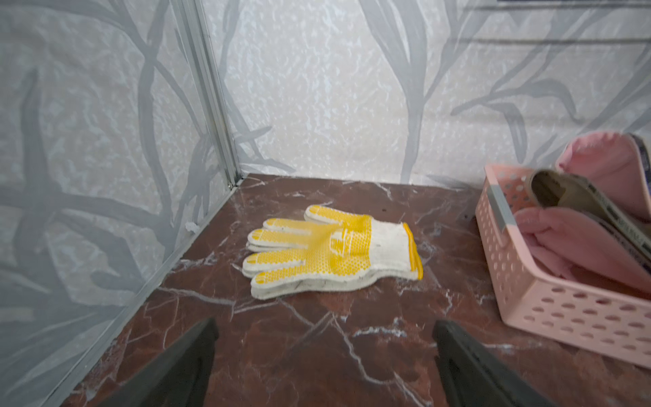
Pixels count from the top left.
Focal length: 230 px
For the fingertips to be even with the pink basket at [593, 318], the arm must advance 71 mm.
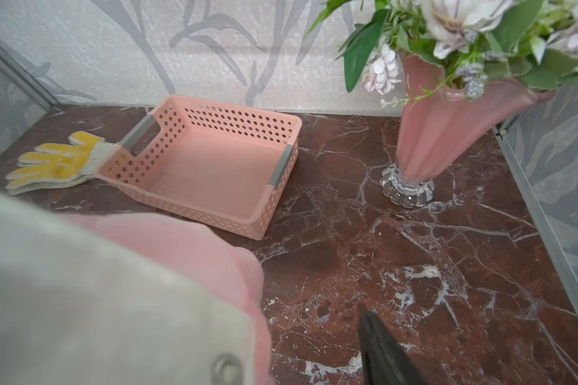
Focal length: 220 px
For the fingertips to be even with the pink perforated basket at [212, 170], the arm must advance 353 mm.
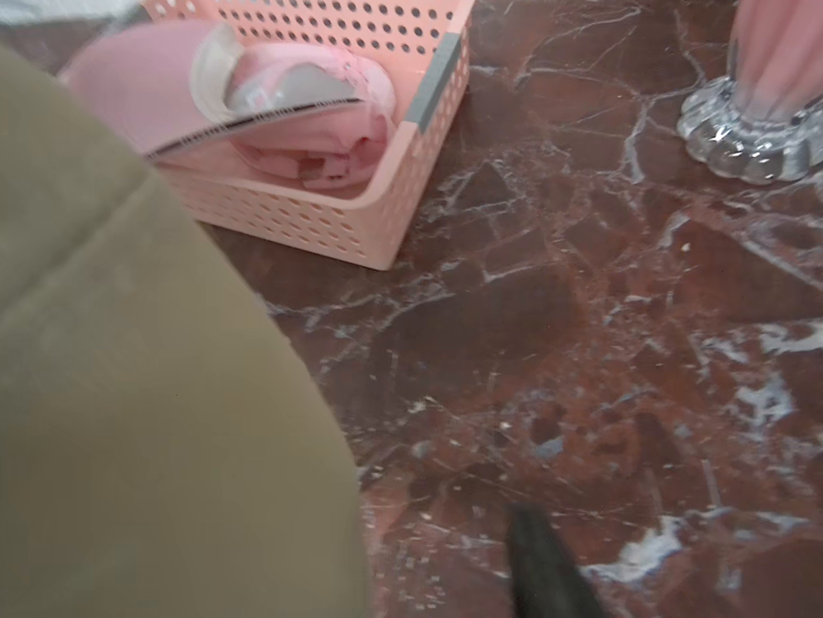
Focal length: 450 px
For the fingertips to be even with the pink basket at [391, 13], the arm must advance 365 mm.
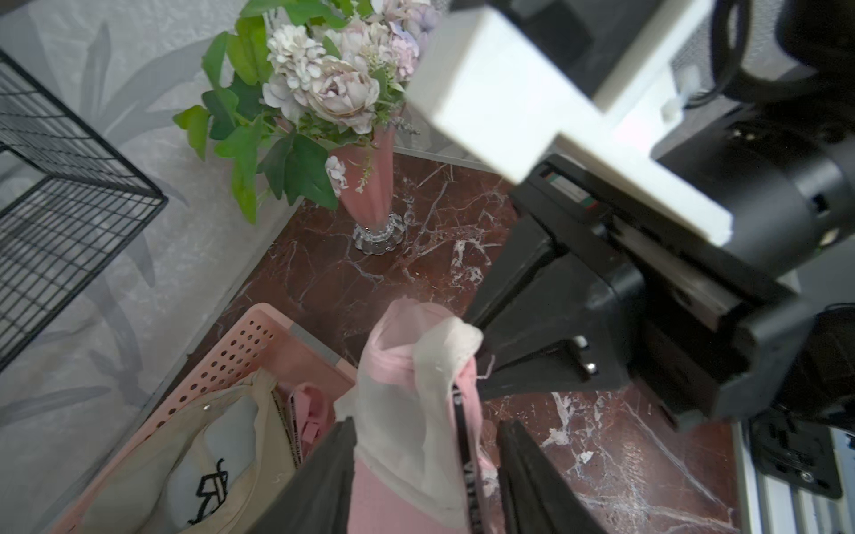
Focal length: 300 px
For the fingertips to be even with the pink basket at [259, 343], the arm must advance 267 mm.
